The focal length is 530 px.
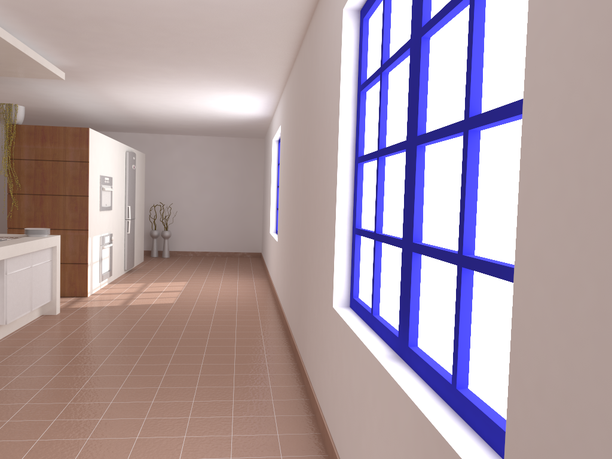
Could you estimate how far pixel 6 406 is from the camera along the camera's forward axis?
9.94 ft

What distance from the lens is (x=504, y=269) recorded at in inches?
43.4

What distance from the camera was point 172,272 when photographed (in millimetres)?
8549

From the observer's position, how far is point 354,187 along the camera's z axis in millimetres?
2569

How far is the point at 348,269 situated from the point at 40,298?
12.0 feet

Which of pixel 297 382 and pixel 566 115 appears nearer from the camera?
pixel 566 115

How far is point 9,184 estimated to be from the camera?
604 cm

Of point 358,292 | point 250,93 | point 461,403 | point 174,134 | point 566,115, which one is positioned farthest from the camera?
point 174,134

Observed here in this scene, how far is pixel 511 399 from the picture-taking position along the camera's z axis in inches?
35.2

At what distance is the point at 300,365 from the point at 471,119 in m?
2.83

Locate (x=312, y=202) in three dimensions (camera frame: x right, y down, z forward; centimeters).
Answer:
(4, -18, 344)

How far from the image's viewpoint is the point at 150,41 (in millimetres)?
4374

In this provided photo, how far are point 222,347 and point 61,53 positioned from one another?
304cm

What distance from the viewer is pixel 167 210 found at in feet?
36.0

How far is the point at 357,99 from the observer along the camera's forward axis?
2.55 meters

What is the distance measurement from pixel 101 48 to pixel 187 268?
501 centimetres

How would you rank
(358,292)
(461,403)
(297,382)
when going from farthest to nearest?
(297,382)
(358,292)
(461,403)

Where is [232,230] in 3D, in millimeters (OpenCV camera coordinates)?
(-1540, 31, 11152)

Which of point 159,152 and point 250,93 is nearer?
point 250,93

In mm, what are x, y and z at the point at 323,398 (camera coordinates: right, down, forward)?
(91, 900, 2826)

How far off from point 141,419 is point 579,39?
284 cm

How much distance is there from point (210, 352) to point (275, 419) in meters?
1.39
